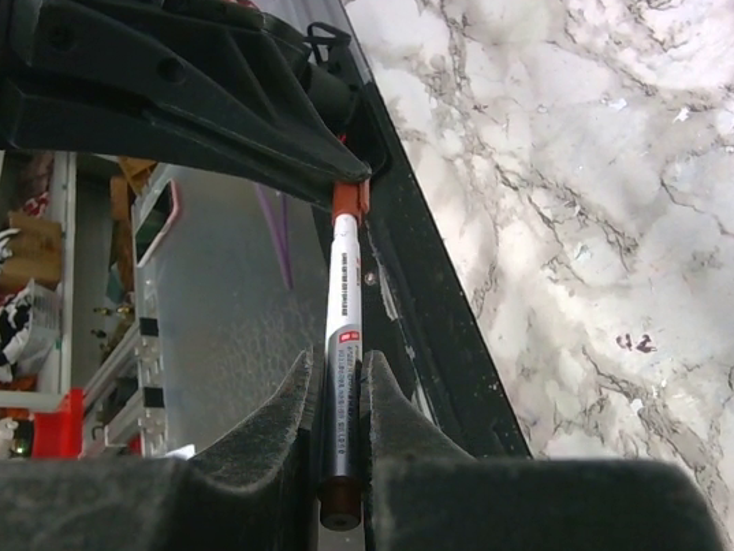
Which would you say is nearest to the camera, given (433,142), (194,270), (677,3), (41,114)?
(41,114)

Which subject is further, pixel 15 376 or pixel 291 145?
pixel 15 376

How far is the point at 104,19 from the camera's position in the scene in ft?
0.540

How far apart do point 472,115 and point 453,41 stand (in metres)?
0.079

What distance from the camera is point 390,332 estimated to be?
439 millimetres

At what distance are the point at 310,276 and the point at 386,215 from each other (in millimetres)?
111

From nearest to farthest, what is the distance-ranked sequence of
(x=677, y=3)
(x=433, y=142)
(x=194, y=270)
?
(x=677, y=3)
(x=433, y=142)
(x=194, y=270)

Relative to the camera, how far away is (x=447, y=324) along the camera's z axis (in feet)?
1.316

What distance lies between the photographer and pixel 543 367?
0.336 meters

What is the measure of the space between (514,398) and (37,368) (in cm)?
210.3

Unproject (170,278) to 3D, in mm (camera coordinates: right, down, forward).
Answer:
(-300, 4, 817)

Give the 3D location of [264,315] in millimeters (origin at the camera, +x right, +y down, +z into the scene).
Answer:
(-113, 44, 594)

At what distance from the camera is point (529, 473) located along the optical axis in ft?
0.109

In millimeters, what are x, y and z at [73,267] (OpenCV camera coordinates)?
(-1199, -33, 2183)

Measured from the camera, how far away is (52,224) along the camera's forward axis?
7.404ft

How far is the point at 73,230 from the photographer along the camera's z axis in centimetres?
229.9

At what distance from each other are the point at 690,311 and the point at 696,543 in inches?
11.48

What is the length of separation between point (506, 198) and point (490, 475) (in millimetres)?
368

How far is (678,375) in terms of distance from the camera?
0.277 metres

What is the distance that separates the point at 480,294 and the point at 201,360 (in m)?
0.433

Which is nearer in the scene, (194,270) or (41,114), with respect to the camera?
(41,114)

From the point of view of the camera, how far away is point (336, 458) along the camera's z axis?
0.108 meters

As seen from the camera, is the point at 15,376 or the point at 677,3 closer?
the point at 677,3
